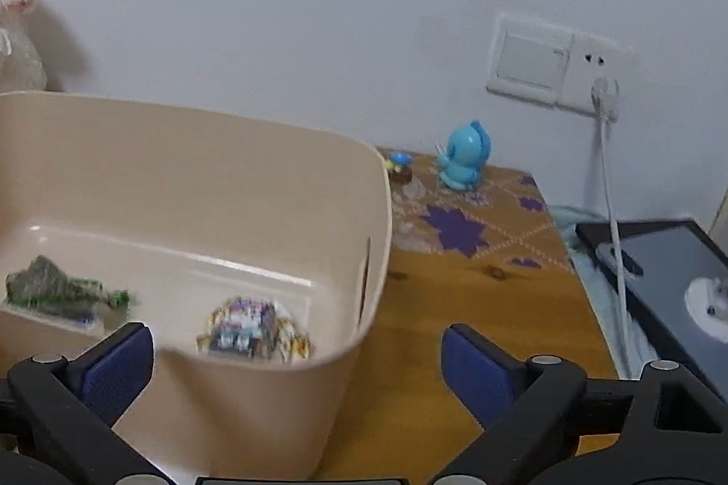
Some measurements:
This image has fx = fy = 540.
After a horizontal flip (left swapped with right), which half of the image would the part of the beige plastic bin at column 181, row 206 be in, left or right?
right
For someone facing the lens head-on, which arm, right or left, would have to reach across their body to touch the beige plastic bin at column 181, row 206?
left
